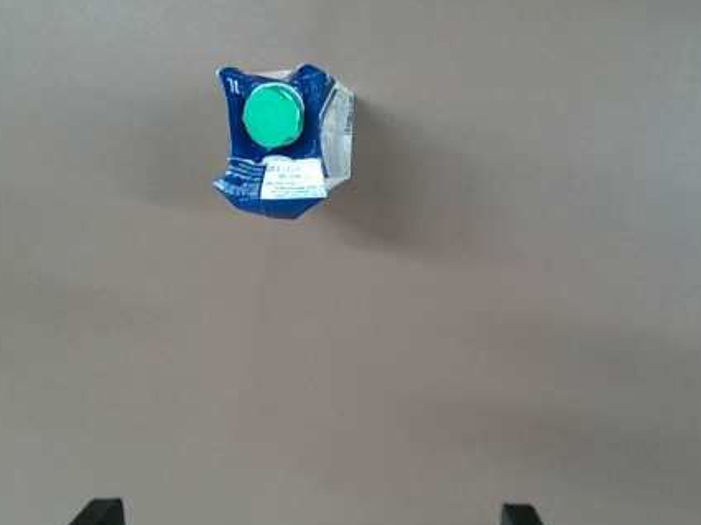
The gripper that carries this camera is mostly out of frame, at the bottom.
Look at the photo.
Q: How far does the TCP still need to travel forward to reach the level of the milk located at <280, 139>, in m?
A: 0.186 m
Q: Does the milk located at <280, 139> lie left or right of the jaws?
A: left
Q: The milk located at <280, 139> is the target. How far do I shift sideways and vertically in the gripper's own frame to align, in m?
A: 0.030 m left / 0.117 m up
